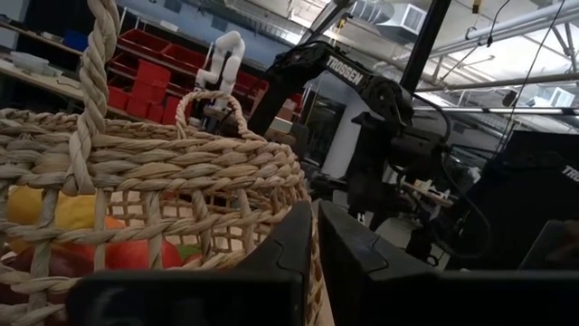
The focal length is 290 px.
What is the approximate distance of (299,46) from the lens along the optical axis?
61.5 cm

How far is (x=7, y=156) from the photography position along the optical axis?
14.8cm

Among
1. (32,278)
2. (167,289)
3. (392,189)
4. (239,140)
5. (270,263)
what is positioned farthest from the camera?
(392,189)

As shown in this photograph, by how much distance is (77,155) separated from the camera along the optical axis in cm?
14.5

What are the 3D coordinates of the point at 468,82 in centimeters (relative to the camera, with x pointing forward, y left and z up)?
(467.0, -283.9, 133.2)

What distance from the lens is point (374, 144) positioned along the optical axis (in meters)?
0.488

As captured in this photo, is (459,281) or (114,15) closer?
(459,281)

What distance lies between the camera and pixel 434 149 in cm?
44.0

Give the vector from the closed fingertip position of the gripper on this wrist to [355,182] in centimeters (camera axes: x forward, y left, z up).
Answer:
(38.9, -9.9, -0.9)

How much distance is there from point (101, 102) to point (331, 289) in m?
0.151

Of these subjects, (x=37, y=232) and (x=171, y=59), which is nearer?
(x=37, y=232)

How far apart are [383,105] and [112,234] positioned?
42.9 centimetres

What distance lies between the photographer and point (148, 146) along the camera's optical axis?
0.164 meters

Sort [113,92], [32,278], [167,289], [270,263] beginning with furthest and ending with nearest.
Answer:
[113,92] > [32,278] > [270,263] > [167,289]

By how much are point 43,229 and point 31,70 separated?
10.229 ft

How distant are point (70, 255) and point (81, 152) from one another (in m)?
0.053

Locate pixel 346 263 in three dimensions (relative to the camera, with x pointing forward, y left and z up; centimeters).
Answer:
(7.3, -1.4, -2.4)

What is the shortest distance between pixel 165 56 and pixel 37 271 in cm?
518.3

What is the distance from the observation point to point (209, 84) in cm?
258.7

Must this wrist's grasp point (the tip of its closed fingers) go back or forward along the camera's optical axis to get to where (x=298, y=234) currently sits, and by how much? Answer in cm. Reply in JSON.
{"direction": "back", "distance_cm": 3.3}

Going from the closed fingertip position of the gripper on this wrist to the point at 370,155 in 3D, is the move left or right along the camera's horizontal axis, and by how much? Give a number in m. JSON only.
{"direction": "right", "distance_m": 0.123}

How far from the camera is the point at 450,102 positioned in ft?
15.750

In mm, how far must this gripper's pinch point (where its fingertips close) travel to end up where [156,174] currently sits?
98

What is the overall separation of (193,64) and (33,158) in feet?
16.511

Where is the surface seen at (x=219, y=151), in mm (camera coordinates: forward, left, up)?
(182, 45, 9)

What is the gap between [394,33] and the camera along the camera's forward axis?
3.960 metres

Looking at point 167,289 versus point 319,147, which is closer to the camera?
point 167,289
